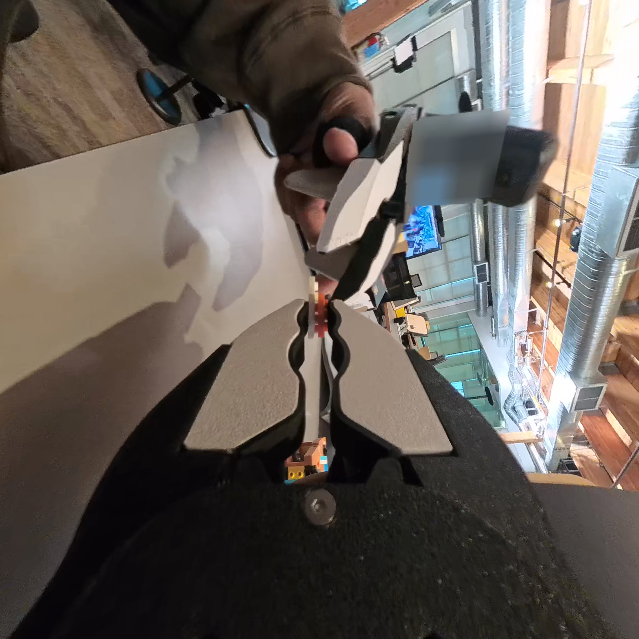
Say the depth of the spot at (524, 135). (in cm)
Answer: 16.8
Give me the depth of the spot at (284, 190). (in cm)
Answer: 22.0
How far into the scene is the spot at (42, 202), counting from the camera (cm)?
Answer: 12.5
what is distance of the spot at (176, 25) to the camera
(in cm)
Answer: 20.7
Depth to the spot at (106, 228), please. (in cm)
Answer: 14.9
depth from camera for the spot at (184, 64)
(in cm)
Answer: 23.6
